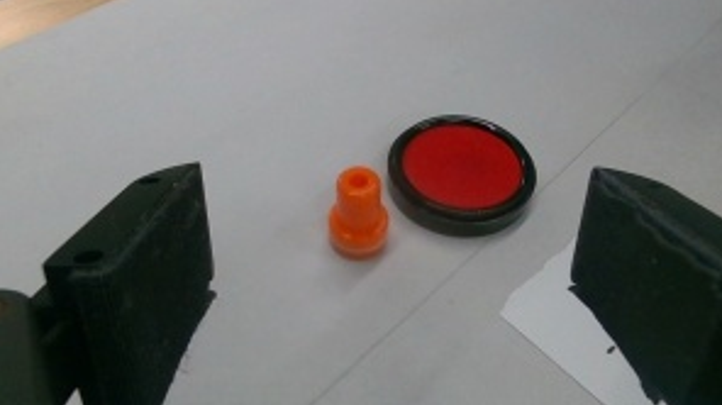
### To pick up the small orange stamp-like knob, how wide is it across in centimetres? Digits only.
2.2

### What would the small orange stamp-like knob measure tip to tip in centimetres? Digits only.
3.8

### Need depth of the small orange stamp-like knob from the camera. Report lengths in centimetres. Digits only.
21.3

